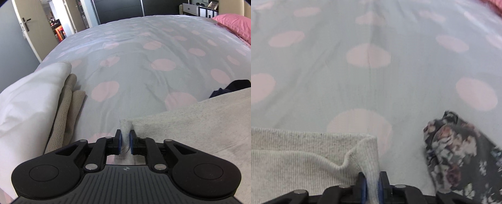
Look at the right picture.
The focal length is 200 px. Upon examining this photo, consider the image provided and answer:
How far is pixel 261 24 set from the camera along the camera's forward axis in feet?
1.364

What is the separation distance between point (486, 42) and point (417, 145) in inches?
14.40

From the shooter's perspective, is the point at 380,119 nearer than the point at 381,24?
Yes

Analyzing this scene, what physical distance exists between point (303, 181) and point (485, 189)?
171 mm

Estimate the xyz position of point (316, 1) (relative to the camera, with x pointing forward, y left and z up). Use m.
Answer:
(0.526, 0.173, 0.298)

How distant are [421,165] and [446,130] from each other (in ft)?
0.152

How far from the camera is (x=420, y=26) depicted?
0.430 m

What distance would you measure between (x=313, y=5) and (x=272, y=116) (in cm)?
40.4

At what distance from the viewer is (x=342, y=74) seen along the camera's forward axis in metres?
0.287

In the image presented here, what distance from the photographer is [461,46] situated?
15.32 inches

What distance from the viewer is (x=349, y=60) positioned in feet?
1.023

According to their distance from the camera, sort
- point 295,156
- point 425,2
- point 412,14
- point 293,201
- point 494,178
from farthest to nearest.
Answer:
1. point 425,2
2. point 412,14
3. point 494,178
4. point 295,156
5. point 293,201

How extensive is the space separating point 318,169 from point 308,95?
0.136 m

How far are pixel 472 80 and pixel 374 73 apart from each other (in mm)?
162

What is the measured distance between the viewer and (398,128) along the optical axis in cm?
22.7

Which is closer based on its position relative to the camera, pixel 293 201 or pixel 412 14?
pixel 293 201

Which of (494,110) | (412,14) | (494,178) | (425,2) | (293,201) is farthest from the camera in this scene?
(425,2)

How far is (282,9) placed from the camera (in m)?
0.484

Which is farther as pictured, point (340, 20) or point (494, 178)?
point (340, 20)

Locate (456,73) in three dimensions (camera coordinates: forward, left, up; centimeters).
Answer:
(31.5, -13.1, 5.0)

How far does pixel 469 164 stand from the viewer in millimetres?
167

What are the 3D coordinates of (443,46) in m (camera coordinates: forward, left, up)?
(0.377, -0.132, 0.113)

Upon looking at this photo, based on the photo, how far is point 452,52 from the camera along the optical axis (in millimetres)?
363
